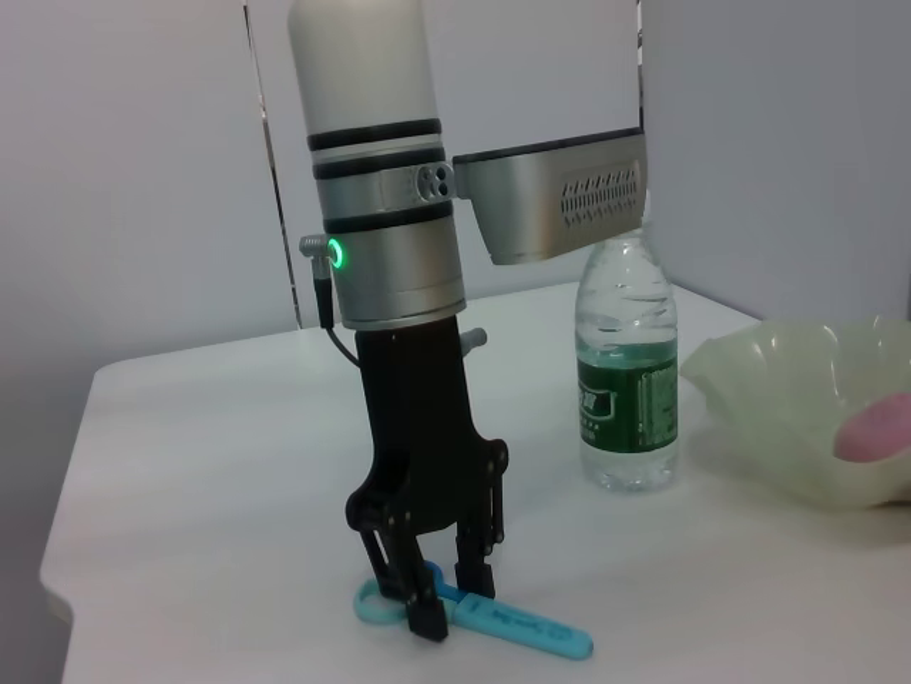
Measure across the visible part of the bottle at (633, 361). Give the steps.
Physical span ≈ 5.8 cm
Endpoints: (577, 361), (676, 361)
Span in the image = 676 - 577 = 99 px
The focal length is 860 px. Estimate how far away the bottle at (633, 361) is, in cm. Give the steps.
Distance = focal length * physical span / span in the image = 860 * 5.8 / 99 = 50.4 cm
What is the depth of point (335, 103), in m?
0.343
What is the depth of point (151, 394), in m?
0.760
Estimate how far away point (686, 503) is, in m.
0.510
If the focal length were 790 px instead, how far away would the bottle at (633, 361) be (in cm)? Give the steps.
Distance = focal length * physical span / span in the image = 790 * 5.8 / 99 = 46.3 cm
